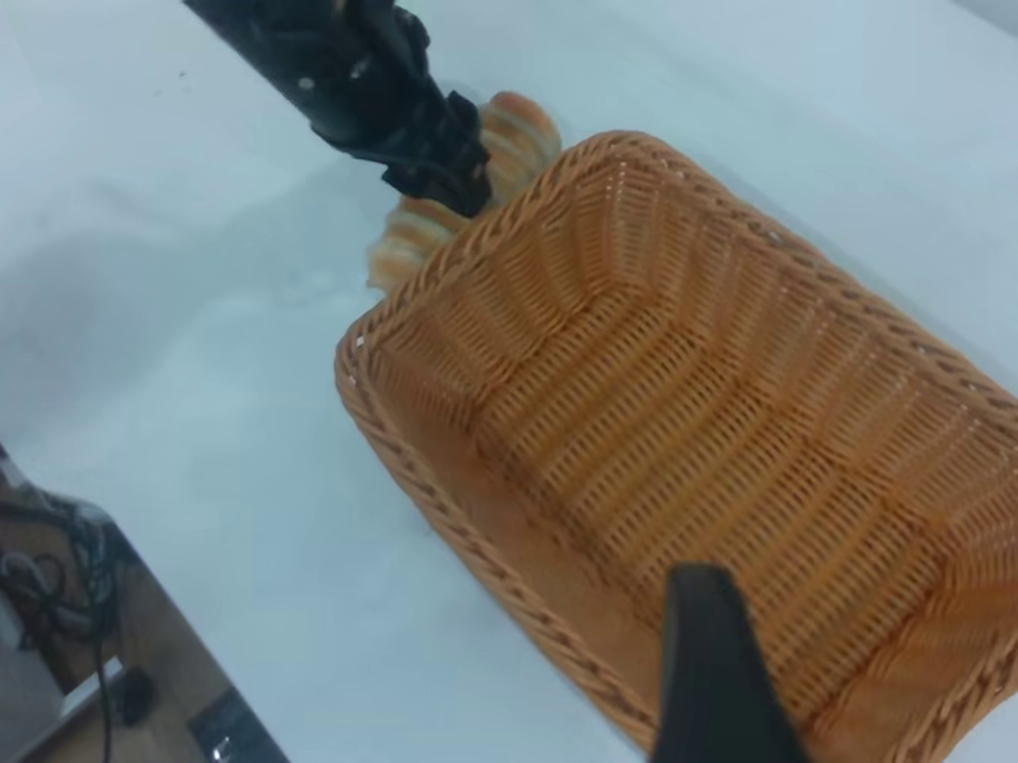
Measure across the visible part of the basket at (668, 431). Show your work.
Actual size ≈ 28.5 cm
Opposite edges: (489, 213), (969, 728)
Apparent size = √((969 − 489)² + (728 − 213)²) = 704 px
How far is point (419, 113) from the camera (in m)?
0.42
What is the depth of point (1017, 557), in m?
0.41
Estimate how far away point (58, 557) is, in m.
1.39
